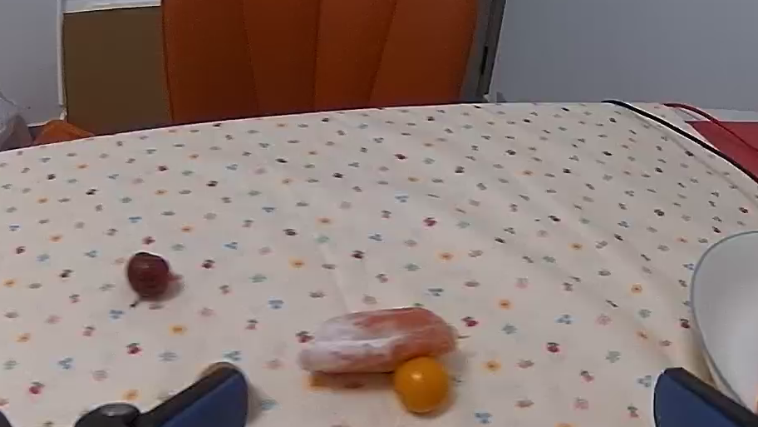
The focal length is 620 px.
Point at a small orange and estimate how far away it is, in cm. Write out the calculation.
Position in the image: (422, 384)
Opposite edges: (411, 359), (437, 412)
Span in the image = √((437 - 411)² + (412 - 359)²) = 59 px
Physical span ≈ 2.7 cm
Depth = focal length · physical span / span in the image = 620 · 2.7 / 59 = 28.4 cm
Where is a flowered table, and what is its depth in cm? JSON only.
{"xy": [379, 187], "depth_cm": 41.8}
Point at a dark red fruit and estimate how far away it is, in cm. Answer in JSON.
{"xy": [148, 275], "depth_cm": 29.8}
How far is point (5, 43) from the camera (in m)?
1.42
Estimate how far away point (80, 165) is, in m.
0.40
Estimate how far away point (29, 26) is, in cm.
142.9
